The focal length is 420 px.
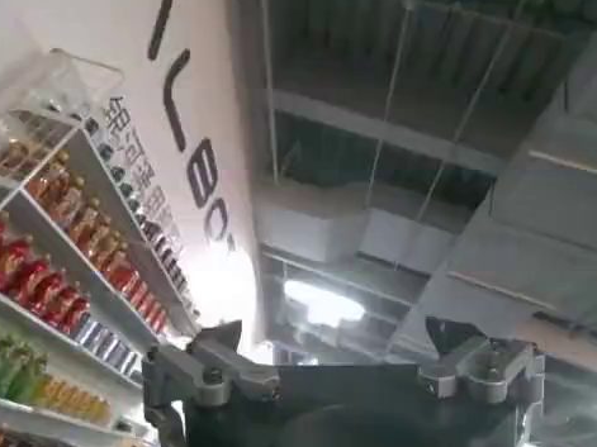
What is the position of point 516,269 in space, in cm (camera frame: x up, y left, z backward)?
(-41.1, -197.0, -368.0)

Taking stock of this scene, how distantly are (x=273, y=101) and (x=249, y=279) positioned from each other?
3191mm

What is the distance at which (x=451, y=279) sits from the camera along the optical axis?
177.17 inches

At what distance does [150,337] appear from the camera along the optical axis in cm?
299.6

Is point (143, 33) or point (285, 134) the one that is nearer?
point (143, 33)

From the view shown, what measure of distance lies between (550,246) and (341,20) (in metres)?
2.522

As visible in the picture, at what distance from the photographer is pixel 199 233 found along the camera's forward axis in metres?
3.935

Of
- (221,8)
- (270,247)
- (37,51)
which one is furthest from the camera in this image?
(270,247)

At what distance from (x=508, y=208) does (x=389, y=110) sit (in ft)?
4.120

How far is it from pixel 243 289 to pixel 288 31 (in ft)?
12.174

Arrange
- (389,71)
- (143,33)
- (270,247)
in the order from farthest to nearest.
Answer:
(270,247) → (389,71) → (143,33)

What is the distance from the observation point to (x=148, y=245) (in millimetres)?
2408

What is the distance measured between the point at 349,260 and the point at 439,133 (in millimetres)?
3078

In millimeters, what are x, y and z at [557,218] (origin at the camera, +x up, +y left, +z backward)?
(36, -1817, -2847)

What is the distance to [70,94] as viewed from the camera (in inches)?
68.30

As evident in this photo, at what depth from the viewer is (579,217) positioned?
2732mm

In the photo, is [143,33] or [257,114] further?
[257,114]

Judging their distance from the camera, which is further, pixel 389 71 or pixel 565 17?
pixel 389 71

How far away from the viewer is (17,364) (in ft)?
5.514

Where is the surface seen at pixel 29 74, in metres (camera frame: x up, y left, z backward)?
(0.557, 1.001, -1.605)

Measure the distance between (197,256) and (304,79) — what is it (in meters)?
1.939

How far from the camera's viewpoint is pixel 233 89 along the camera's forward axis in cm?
354.8

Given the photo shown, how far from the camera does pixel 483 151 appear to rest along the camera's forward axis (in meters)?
3.217
